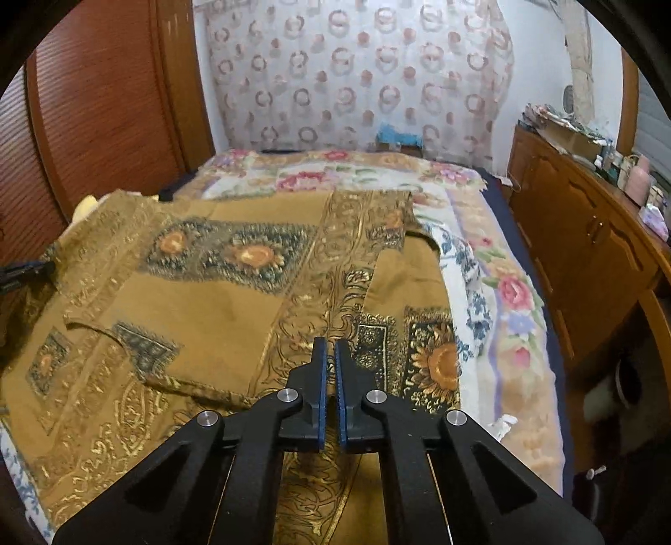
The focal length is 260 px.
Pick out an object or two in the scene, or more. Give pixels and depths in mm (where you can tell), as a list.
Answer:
- garment (210, 302): 183 mm
- floral bedspread (503, 302): 500 mm
- wooden cabinet (587, 235)

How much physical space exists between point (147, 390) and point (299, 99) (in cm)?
203.2

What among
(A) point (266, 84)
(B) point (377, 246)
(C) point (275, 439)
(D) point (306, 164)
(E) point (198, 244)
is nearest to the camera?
(C) point (275, 439)

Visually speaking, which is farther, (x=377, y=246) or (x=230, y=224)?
(x=230, y=224)

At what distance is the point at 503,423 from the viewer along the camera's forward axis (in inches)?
11.25

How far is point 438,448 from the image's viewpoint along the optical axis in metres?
0.061

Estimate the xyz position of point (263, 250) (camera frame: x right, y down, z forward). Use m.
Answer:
(-0.057, -0.024, 0.217)

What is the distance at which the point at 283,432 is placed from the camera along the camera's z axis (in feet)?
0.215

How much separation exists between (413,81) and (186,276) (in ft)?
6.151

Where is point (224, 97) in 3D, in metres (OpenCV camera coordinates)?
(-0.867, -1.510, 1.643)

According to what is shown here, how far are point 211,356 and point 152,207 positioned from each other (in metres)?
0.287

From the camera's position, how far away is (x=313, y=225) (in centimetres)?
23.1

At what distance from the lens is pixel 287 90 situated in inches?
61.03

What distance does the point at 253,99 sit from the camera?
1638 mm

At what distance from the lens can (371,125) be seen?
1.624m

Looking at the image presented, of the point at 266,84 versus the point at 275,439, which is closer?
the point at 275,439

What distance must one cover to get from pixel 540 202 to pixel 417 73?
115.3cm

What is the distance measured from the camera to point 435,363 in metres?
0.141
